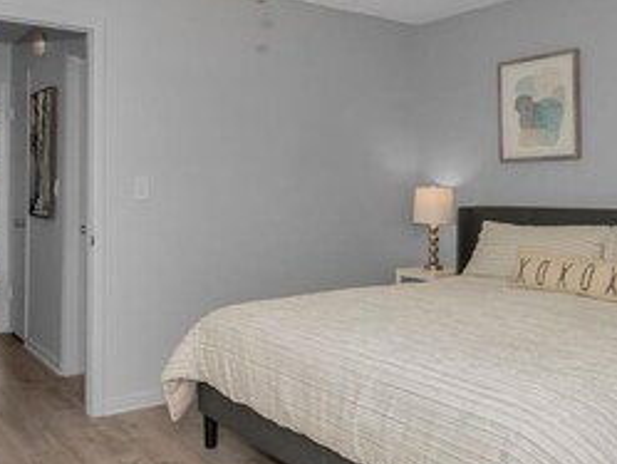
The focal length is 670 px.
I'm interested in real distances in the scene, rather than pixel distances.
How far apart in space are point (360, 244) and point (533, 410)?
123 inches

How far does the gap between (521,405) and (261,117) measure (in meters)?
2.90

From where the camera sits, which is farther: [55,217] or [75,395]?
[55,217]

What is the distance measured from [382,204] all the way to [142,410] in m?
2.24

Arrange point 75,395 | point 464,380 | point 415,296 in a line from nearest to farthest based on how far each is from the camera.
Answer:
point 464,380 → point 415,296 → point 75,395

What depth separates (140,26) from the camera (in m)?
3.74

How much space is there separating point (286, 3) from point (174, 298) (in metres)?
2.02

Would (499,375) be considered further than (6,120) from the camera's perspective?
No

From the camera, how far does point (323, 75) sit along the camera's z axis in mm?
4561

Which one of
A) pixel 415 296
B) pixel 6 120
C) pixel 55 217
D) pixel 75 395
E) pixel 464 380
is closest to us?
pixel 464 380

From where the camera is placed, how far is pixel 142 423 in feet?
11.7

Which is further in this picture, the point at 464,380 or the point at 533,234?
the point at 533,234

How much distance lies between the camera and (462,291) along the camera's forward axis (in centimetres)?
353

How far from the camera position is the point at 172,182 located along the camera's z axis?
154 inches

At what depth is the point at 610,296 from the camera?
3225 millimetres

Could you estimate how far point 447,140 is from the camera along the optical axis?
4.87 metres

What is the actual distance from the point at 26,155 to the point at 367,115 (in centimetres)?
294

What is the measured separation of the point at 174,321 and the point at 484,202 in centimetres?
224

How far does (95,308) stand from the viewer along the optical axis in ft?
12.0

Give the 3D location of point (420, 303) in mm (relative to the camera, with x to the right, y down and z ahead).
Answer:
(507, 332, 3143)

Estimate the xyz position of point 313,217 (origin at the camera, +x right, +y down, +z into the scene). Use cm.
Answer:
(2, -10, 456)

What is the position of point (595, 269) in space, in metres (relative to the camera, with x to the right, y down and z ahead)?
(1.39, 0.18, 3.33)

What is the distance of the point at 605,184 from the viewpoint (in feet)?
13.0
